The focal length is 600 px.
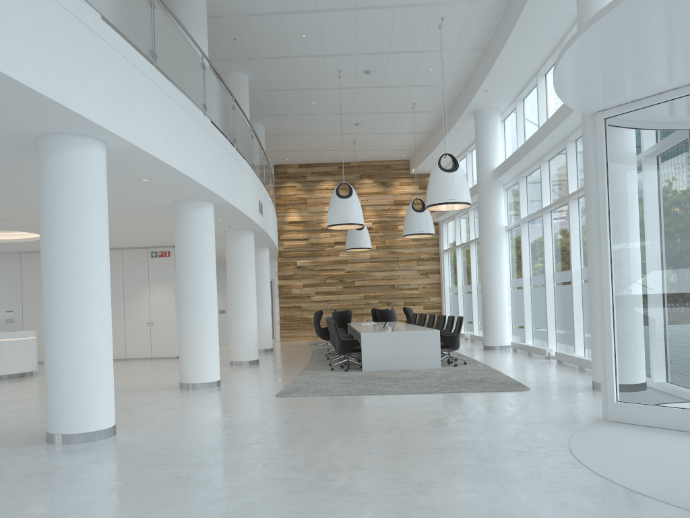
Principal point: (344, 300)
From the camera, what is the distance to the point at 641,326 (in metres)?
5.78

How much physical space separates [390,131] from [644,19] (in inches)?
600

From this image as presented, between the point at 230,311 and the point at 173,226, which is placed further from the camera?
the point at 230,311

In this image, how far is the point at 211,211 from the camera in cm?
997

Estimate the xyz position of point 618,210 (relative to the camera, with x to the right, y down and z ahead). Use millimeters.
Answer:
(2716, -895, 5924)

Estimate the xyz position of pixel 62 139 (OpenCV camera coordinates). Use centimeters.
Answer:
(-282, -161, 596)

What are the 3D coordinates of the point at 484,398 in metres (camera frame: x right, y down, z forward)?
(1.80, 1.27, 7.71)

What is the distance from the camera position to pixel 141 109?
21.9 feet

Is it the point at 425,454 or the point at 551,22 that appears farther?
the point at 551,22

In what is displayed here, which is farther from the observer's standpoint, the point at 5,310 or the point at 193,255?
the point at 5,310

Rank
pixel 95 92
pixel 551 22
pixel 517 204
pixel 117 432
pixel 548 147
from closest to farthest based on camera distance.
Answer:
pixel 95 92, pixel 117 432, pixel 551 22, pixel 548 147, pixel 517 204

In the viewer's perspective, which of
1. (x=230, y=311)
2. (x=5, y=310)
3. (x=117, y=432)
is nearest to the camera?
(x=117, y=432)

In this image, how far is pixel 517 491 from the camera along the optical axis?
156 inches

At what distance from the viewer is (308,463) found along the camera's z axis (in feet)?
16.0

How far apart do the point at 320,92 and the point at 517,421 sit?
11.4 meters

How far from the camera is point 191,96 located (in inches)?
335

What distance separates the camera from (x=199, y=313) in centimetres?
975

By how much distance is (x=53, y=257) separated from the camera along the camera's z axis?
5.96 metres

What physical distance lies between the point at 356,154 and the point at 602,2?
14.1 metres

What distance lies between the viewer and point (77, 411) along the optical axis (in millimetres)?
5949

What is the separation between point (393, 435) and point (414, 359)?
5.60 metres

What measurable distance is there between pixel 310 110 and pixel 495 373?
9749mm

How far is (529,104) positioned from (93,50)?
10889 mm
